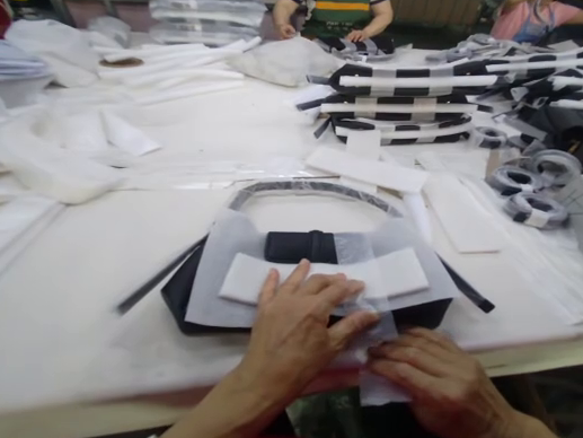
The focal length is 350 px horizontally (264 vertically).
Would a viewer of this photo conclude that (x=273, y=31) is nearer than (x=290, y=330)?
No

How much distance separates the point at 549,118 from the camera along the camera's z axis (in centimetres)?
61.7

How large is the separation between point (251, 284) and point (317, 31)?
1.585 m

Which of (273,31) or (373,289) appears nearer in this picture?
(373,289)

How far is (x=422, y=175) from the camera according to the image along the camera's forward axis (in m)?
0.602

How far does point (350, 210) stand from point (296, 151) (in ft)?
0.820

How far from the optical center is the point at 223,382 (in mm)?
325

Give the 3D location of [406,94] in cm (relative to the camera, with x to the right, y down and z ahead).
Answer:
(22.5, -32.5, 61.8)

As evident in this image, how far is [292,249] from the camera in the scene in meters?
0.460

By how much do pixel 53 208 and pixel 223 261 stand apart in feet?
1.011

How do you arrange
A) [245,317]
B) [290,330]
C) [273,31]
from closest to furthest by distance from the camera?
[290,330] < [245,317] < [273,31]

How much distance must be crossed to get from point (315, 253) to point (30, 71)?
0.856 meters

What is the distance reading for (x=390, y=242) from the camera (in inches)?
17.13

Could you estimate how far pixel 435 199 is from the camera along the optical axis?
1.871 feet

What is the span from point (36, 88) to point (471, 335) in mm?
1041

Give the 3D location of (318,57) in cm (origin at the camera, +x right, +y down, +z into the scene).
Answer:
(7.6, -65.4, 96.6)

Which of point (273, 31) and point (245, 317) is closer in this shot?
point (245, 317)

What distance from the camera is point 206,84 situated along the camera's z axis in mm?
986

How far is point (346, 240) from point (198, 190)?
27.4 centimetres

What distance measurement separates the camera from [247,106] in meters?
0.852

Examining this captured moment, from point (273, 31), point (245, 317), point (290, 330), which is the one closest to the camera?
point (290, 330)

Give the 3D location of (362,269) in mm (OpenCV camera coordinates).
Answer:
(84, 77, 418)

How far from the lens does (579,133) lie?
569 millimetres
